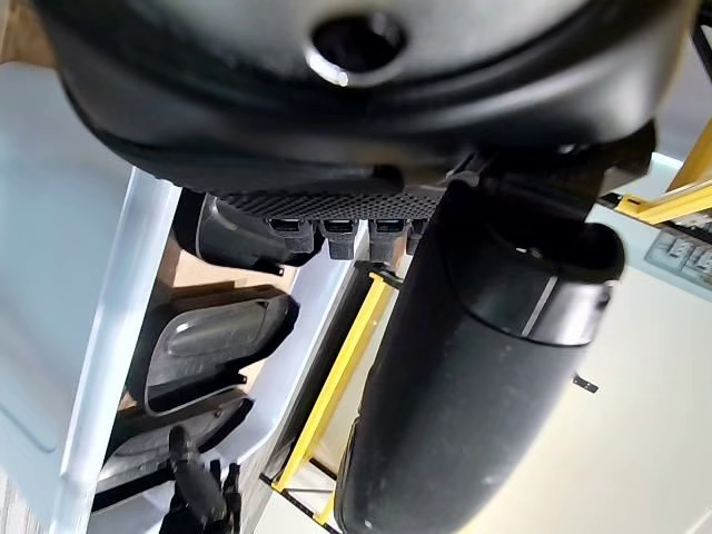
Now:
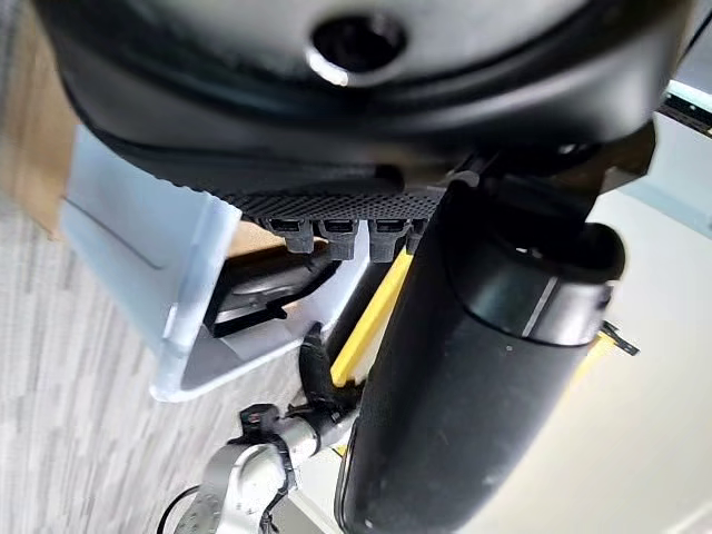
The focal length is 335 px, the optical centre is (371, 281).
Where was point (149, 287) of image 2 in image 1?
[30, 475]
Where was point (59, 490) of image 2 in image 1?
out of view
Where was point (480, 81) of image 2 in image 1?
on the gripper
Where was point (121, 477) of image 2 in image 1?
out of view
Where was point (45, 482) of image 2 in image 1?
out of view
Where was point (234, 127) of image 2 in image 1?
on the gripper
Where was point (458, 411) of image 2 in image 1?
on the gripper
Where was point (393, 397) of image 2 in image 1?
on the gripper
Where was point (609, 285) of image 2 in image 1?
on the gripper
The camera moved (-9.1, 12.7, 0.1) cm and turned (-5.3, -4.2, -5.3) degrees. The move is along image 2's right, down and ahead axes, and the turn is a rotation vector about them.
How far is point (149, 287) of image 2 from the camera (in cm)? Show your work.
In image 1: (30, 475)
Lens distortion: small
With the camera's turn undone = (30, 475) rotated by (5.3, 4.2, 5.3) degrees = (76, 397)
Disparity in y = 397 - 287 = 110 px
Pixels from centre = 397 - 281 = 116 px
Depth = (focal length · move down - pixels from centre · move ahead) / disparity = (335 · 12.7 - 116 · 0.1) / 110 = (4254.5 - 11.6) / 110 = 4242.9 / 110 = 38.6 cm
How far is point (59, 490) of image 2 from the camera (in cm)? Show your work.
In image 1: out of view, so can't triangulate
Estimated depth ≈ 101.5 cm
